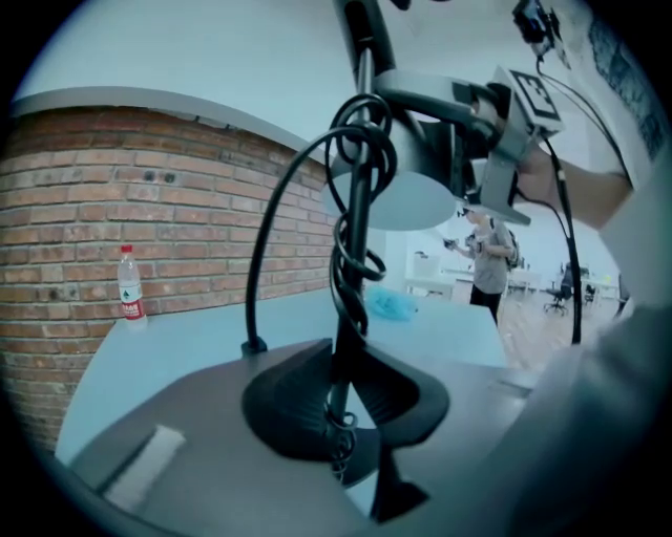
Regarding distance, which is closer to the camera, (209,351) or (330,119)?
(209,351)

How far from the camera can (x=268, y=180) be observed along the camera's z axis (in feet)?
1.897

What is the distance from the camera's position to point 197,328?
0.339 meters

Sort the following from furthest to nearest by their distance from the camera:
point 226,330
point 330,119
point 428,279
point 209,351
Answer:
point 428,279, point 330,119, point 226,330, point 209,351

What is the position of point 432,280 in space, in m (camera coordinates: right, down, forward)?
(0.799, 0.134, 1.243)

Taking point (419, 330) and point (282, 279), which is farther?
point (282, 279)

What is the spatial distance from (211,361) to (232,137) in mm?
719

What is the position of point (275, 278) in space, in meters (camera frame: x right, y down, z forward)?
(-0.277, 0.059, 0.662)

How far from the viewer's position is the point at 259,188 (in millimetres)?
559

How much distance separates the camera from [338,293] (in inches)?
3.92

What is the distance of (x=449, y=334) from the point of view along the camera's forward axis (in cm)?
40.3

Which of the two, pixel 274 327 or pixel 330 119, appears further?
pixel 330 119

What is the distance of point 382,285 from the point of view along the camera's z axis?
101.0cm

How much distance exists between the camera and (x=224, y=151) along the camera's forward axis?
42.5cm

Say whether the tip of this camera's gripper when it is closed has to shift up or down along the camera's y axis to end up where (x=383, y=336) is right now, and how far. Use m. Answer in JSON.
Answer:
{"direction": "down", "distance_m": 0.147}

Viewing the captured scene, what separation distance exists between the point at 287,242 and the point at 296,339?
0.441 metres

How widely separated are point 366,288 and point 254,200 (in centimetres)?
59.5

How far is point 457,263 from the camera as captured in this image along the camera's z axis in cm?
351.3

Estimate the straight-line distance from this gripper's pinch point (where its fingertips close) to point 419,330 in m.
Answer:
0.432

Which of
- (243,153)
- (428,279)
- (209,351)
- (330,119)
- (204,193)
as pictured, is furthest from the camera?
(428,279)

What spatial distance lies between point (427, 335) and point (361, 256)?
45.0 cm

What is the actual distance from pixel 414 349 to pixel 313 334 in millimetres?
270

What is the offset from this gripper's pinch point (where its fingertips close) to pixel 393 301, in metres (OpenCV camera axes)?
(0.192, 0.081, 0.448)

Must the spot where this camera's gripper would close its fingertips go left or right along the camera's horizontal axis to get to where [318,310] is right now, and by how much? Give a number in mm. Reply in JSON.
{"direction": "left", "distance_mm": 85}

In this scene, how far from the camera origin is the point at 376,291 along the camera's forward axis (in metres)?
0.649

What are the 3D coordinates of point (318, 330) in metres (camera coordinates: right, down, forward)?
(-0.059, 0.192, 0.437)

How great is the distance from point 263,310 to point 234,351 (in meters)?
0.237
